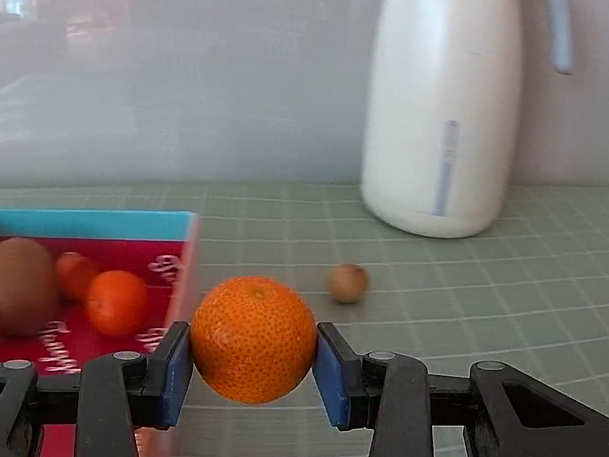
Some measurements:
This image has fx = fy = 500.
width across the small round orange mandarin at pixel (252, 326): 3 cm.
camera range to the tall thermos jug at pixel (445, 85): 33 cm.
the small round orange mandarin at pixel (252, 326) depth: 12 cm.
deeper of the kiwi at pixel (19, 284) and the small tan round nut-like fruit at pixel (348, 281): The small tan round nut-like fruit.
